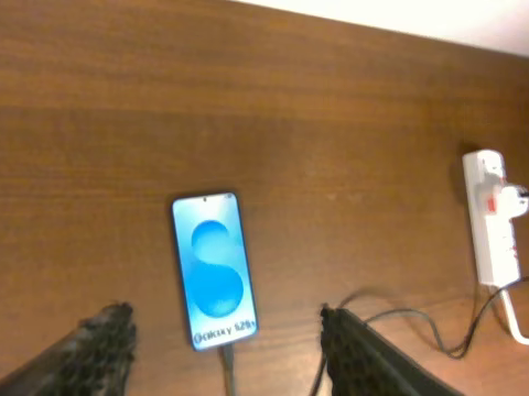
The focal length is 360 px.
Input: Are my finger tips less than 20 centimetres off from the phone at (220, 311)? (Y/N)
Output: N
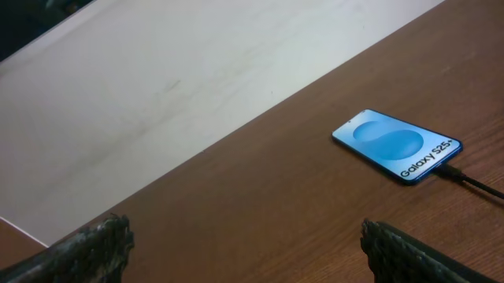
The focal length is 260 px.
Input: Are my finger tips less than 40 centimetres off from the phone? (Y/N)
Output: Y
